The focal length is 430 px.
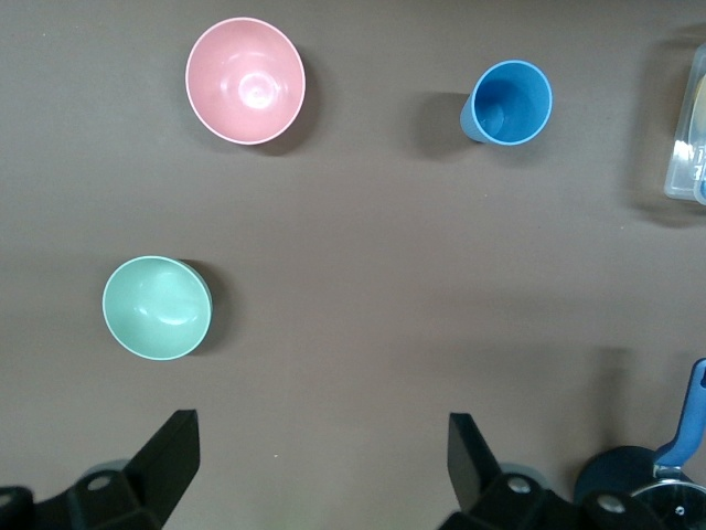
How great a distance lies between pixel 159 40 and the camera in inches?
20.55

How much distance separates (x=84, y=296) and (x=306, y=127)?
0.38 metres

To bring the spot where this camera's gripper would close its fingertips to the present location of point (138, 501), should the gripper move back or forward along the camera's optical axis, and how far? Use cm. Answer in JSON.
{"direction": "back", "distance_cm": 5.6}

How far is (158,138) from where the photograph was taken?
54.4 centimetres

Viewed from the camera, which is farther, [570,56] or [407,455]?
[407,455]

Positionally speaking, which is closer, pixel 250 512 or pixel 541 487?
pixel 541 487

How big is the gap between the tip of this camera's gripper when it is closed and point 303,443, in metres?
0.51

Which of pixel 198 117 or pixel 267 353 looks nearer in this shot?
pixel 198 117

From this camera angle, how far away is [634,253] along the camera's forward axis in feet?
1.88

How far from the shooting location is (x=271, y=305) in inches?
23.09

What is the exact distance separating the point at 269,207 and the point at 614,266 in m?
0.47

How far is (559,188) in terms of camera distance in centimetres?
55.6

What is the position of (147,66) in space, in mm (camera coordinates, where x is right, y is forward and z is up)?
(-260, 528, 249)

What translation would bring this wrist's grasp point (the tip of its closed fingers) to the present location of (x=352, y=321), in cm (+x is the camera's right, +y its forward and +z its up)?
(0.6, 42.6, -1.6)

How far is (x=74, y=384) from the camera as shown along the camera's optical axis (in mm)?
609

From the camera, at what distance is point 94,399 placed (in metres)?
0.61

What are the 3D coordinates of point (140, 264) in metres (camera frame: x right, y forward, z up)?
(-0.275, 0.543, 0.003)

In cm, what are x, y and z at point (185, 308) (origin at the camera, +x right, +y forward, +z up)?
(-23.2, 58.3, -5.7)

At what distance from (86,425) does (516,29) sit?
0.80 metres

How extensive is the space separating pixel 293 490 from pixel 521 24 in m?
0.71

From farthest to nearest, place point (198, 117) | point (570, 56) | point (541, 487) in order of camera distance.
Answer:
point (570, 56), point (198, 117), point (541, 487)

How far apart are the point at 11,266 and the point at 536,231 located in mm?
711

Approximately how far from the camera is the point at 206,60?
48.9cm

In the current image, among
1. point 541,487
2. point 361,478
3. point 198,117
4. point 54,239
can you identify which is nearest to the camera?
point 541,487

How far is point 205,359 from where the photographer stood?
23.72 inches

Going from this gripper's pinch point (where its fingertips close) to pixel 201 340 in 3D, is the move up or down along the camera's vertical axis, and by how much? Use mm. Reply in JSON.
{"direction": "down", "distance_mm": 34}

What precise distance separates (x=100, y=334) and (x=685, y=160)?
819mm
